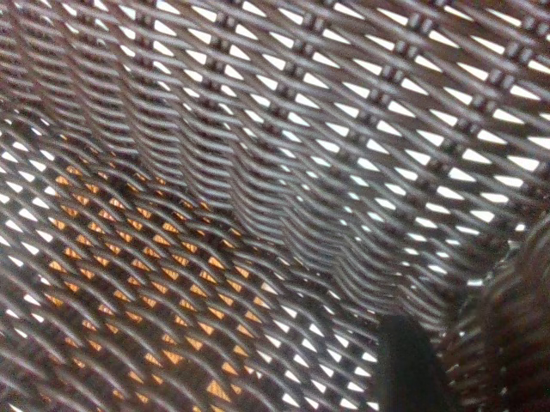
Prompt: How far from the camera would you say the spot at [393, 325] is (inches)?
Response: 4.8

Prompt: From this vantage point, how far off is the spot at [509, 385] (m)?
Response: 0.119

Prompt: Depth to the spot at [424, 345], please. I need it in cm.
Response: 10.7

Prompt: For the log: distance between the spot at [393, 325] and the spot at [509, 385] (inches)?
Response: 1.1

